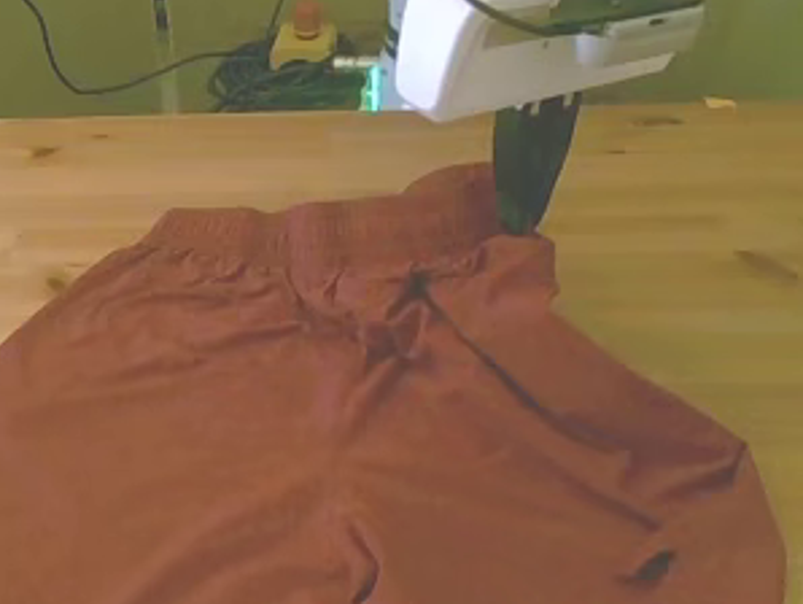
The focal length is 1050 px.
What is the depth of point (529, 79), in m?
0.573
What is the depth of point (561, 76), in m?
0.588
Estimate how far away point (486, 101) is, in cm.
56.1
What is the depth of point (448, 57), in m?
0.529
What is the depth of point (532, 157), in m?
0.614
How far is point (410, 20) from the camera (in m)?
0.548
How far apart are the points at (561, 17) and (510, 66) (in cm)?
4.3
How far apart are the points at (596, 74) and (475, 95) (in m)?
0.095
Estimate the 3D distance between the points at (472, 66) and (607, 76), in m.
0.113
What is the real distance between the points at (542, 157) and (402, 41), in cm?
12.7
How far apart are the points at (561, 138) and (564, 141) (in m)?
0.004
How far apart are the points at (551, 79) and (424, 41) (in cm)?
8.9
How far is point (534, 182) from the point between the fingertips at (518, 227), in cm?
4.0
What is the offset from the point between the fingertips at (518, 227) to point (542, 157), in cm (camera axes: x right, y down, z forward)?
0.7, -4.3, -3.3
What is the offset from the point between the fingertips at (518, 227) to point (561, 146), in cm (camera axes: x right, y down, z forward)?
2.0, -4.9, -2.7
